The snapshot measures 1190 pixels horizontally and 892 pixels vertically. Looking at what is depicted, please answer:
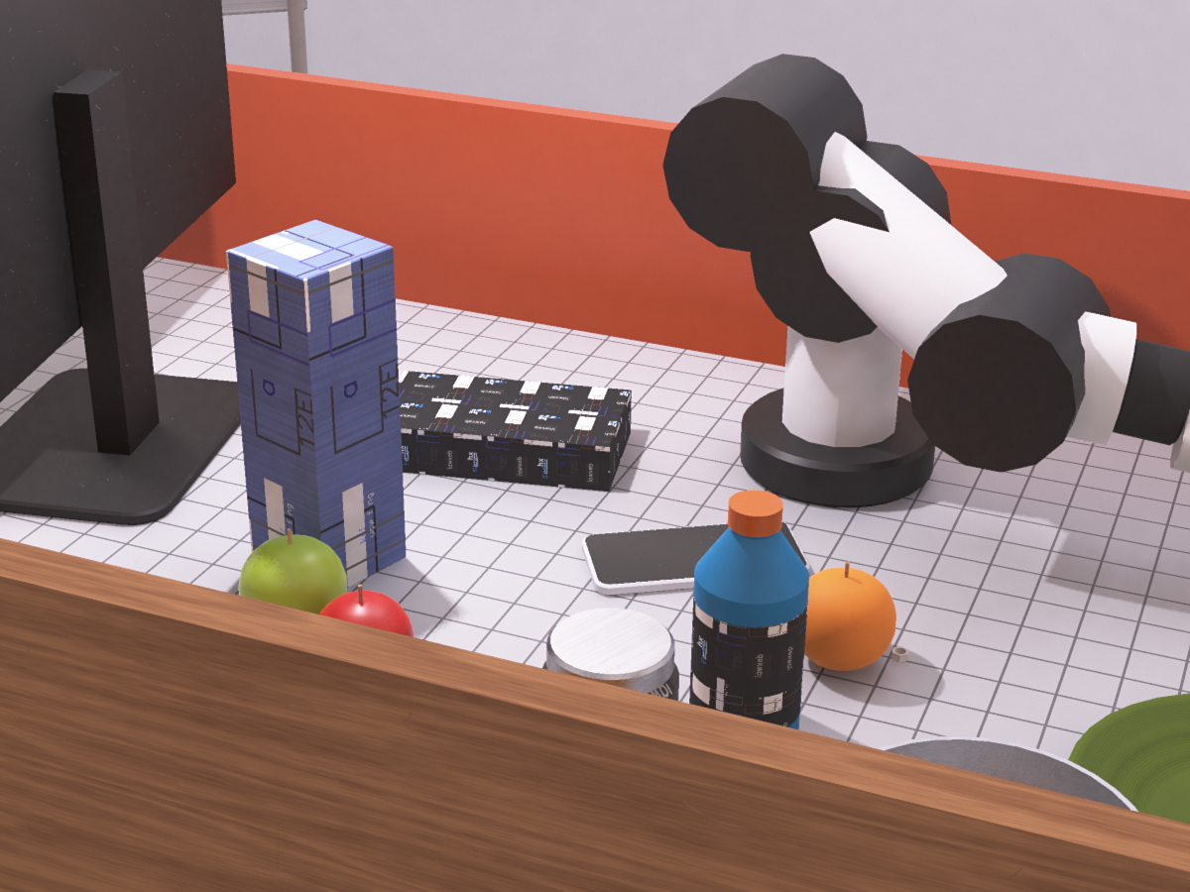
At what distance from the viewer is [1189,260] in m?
1.480

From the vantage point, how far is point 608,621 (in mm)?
938

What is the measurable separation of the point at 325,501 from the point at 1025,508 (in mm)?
497

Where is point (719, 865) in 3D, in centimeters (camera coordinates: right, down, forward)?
(3.6, 12.1, 55.0)

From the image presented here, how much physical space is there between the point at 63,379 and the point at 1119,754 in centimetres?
86.4

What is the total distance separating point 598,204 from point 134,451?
0.482 meters

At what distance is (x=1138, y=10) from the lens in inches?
145.04

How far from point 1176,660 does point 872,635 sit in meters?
0.201

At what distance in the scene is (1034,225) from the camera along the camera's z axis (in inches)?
59.67

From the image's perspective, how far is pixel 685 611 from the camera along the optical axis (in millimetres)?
1223

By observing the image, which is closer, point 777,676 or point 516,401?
point 777,676

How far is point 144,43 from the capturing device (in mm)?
1407

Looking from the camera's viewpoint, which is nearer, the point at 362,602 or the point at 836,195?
the point at 362,602

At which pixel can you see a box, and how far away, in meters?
(320, 391), 1.168 meters

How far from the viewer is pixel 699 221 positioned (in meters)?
1.304

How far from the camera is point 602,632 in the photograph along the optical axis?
93.0cm

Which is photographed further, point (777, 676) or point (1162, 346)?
point (1162, 346)

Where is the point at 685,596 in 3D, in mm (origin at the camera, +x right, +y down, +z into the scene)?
(59, 98, 1239)
